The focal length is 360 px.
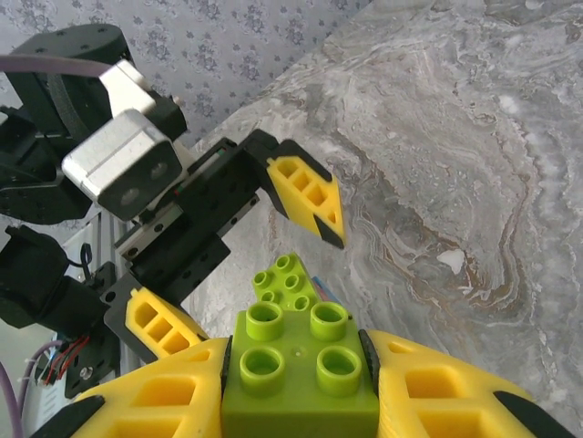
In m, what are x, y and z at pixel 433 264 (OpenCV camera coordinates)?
(0.109, 0.035, 0.277)

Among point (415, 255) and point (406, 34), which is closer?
point (415, 255)

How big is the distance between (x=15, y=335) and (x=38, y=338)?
0.082m

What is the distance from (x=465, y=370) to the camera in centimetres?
6.9

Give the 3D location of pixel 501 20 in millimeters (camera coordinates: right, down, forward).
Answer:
(256, -243, 432)

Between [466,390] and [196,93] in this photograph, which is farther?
[196,93]

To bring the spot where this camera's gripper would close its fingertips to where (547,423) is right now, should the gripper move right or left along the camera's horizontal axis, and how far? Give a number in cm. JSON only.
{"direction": "right", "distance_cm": 3.7}

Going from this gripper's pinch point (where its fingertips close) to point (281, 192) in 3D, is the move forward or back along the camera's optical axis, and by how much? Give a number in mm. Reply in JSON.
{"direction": "forward", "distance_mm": 127}

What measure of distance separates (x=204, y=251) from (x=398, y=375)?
187 mm

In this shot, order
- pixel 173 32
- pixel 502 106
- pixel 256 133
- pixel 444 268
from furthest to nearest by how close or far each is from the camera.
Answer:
pixel 173 32
pixel 502 106
pixel 444 268
pixel 256 133

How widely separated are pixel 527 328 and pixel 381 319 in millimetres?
94

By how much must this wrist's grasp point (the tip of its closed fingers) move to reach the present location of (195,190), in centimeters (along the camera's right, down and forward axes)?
(-5.8, -5.2, 11.5)

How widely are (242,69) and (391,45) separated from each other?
0.298 m

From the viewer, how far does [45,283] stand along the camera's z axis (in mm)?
386

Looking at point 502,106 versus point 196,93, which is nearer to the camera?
point 502,106

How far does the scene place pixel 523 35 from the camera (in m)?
0.394

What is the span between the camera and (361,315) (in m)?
0.281

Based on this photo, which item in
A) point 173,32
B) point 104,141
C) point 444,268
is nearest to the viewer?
point 104,141

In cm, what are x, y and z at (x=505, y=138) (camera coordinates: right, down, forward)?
(19.1, -7.3, 31.8)

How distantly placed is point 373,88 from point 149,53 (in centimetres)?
40.1

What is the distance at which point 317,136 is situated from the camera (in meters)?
0.477

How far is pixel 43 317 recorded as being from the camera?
1.304 ft

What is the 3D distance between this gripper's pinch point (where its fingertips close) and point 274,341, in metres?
0.012

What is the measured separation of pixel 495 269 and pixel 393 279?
0.073 metres

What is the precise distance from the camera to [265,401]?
7.0cm

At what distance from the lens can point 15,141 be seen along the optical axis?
9.70 inches

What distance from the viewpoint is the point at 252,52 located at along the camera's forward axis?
2.263 ft
